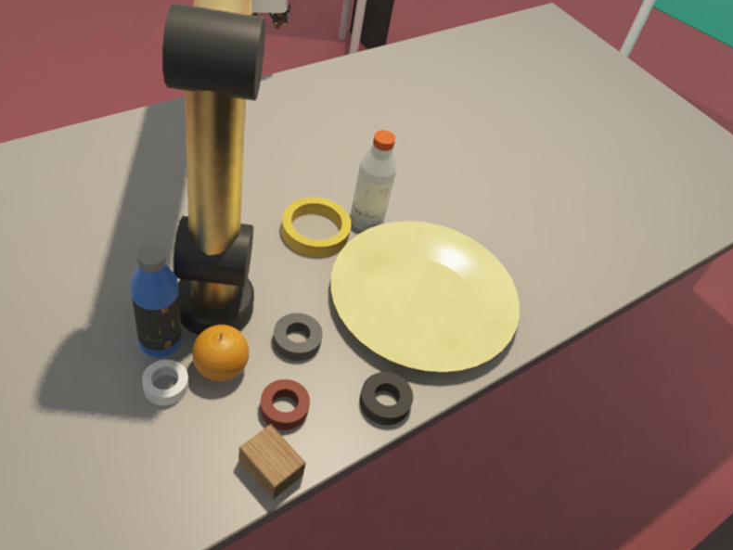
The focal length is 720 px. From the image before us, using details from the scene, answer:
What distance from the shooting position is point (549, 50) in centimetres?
152.6

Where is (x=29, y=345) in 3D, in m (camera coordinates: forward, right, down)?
(0.878, -0.413, 0.086)

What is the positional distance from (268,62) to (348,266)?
5.938ft

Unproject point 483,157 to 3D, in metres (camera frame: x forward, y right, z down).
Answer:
(1.256, 0.205, -0.206)

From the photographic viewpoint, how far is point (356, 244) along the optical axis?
1.04 metres

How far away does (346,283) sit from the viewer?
1000 millimetres

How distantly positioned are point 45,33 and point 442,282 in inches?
83.32

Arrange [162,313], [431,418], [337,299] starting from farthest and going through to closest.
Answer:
[337,299], [431,418], [162,313]

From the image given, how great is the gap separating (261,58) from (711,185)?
0.95m

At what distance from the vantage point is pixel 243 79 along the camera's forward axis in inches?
25.96

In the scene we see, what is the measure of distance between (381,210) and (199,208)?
34.7cm

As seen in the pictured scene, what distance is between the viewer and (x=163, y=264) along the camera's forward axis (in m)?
0.79

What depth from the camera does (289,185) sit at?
1.13m

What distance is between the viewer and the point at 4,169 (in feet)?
3.48

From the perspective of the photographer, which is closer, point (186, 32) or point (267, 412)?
point (186, 32)

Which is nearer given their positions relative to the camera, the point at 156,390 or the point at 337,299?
the point at 156,390

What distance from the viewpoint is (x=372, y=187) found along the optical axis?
1.03m
